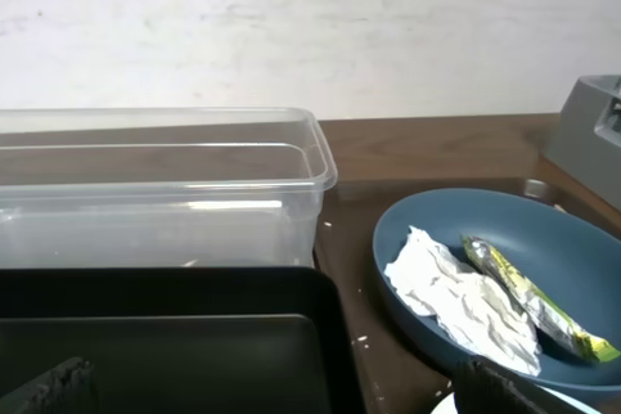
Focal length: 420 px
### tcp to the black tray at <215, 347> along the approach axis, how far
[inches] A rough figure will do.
6 in.

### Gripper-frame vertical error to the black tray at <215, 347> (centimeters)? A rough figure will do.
You'd move 13 cm down.

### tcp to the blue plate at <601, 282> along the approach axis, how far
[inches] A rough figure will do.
8 in.

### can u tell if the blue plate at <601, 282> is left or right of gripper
That's right.

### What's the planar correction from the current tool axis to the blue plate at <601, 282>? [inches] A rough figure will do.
You'd move 10 in right and 4 in down.

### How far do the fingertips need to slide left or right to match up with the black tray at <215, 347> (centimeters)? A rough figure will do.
I'd say 4 cm left.

